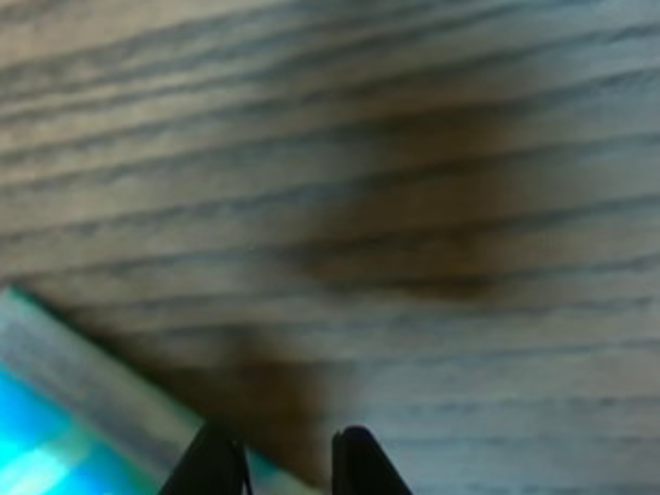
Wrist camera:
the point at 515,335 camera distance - 0.12 m
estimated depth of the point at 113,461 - 0.11 m
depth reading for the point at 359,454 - 0.08 m
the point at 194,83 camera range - 0.12 m
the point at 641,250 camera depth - 0.11 m
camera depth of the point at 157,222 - 0.13 m
